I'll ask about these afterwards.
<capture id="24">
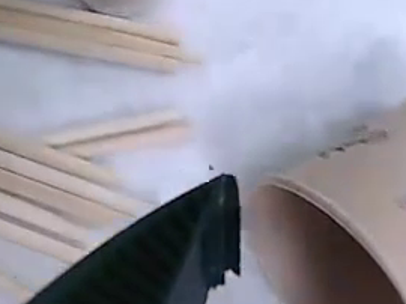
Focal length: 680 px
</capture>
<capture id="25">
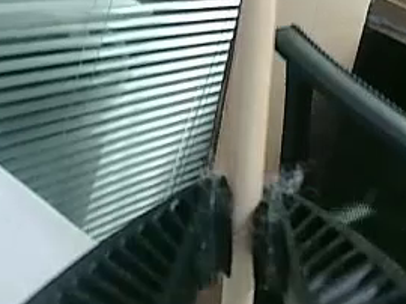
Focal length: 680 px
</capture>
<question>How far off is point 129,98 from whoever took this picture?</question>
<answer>46.2 inches</answer>
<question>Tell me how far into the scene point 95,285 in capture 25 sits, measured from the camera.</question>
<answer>4.0 inches</answer>
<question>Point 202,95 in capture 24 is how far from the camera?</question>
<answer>9.7 inches</answer>
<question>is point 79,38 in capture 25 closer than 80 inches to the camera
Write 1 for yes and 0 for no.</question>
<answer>1</answer>
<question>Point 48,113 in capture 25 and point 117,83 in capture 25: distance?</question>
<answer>5.2 inches</answer>
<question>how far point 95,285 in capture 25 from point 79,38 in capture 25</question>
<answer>38.1 inches</answer>
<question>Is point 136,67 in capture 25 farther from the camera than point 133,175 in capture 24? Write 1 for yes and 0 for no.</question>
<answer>1</answer>
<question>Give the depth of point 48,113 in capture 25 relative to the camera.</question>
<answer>41.7 inches</answer>
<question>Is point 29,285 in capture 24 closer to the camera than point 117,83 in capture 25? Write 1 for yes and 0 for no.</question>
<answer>1</answer>
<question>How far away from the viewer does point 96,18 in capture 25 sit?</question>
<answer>41.1 inches</answer>
